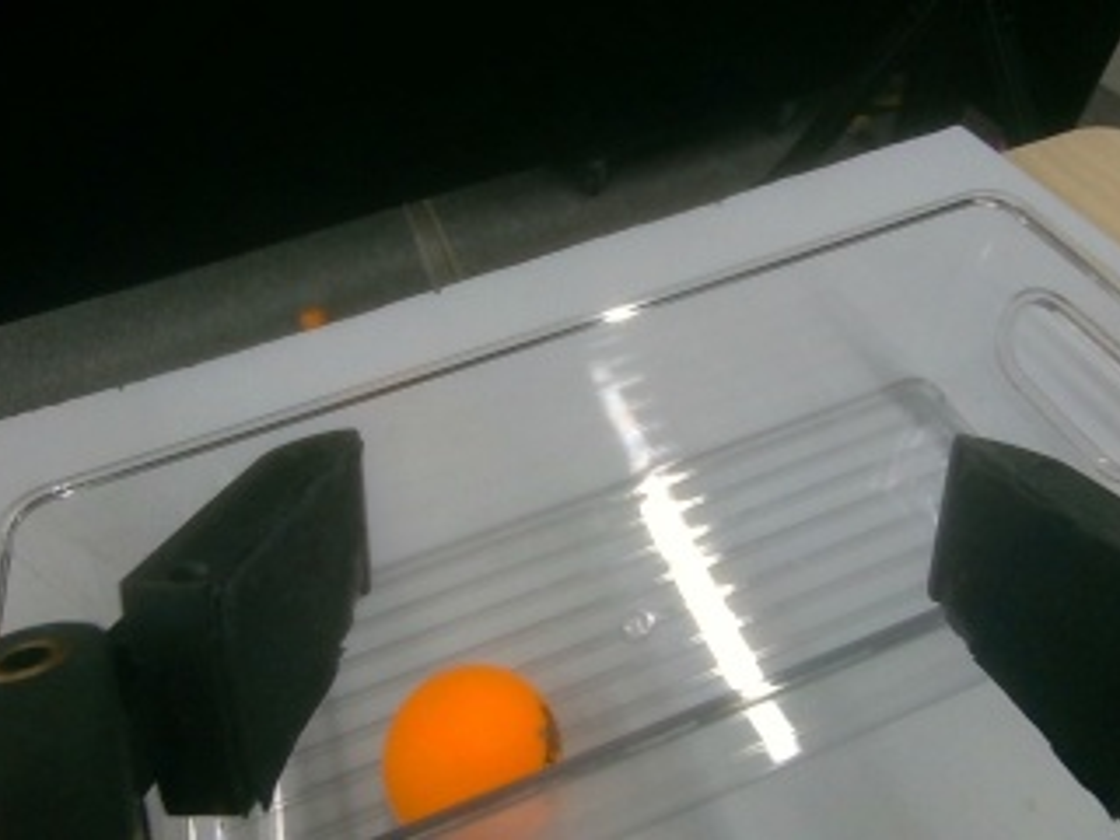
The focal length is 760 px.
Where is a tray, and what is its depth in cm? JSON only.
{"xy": [656, 474], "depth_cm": 23.9}
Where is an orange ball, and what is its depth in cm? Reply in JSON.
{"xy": [474, 736], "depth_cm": 15.6}
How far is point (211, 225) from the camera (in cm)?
108.4
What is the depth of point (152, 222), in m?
1.03
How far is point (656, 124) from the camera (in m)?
1.25
